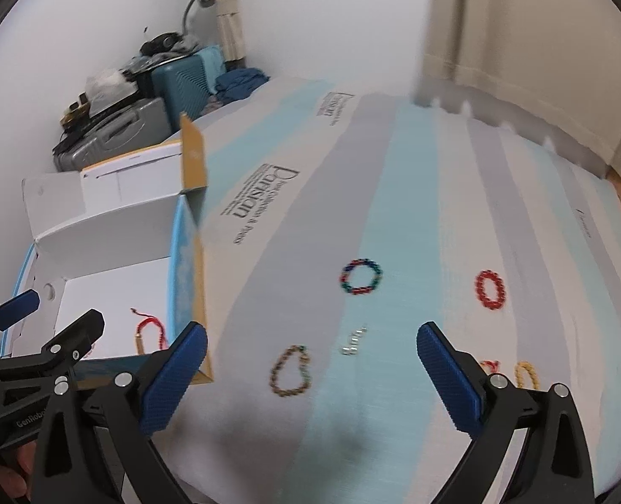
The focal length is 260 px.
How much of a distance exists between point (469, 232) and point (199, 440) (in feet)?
1.92

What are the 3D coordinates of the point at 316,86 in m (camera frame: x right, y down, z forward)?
(0.022, -0.713, 0.956)

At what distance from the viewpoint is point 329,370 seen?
29.6 centimetres

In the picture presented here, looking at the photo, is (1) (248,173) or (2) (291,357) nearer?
(2) (291,357)

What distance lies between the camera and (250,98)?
930 millimetres

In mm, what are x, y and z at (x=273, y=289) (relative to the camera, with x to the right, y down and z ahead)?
(-53, 54, 371)

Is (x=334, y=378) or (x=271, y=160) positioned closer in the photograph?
(x=334, y=378)

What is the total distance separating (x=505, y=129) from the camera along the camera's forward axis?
817mm

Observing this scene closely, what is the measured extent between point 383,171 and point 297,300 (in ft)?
1.34

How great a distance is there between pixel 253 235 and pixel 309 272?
123mm

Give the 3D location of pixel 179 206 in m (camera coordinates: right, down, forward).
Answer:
(-0.173, -0.060, 0.310)

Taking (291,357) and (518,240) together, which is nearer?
(291,357)

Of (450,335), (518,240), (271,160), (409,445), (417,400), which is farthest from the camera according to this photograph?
(271,160)

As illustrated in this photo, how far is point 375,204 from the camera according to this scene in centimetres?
51.2

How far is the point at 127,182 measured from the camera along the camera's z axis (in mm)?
485

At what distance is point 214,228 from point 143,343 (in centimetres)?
24.1

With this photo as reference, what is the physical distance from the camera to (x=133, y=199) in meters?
0.50

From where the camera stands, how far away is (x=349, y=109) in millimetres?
838

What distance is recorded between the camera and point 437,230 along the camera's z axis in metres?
0.47

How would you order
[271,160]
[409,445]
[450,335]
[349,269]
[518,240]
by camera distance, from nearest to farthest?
[409,445]
[450,335]
[349,269]
[518,240]
[271,160]

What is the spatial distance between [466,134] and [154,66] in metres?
1.22

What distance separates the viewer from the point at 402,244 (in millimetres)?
438

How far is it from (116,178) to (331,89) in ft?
2.90
